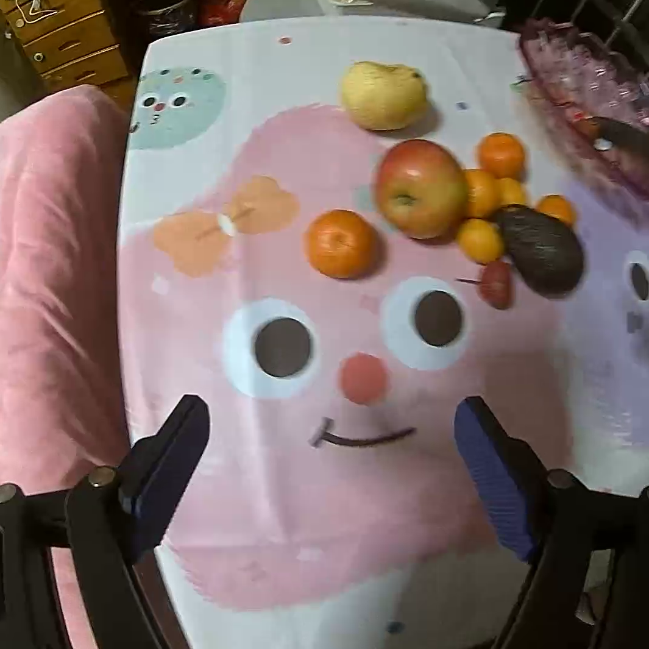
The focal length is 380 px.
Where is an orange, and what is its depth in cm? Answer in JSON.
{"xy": [341, 241], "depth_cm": 24.2}
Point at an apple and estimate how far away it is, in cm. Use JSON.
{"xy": [419, 180], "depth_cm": 23.2}
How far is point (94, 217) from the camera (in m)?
0.49
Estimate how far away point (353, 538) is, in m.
0.22
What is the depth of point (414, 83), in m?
0.26
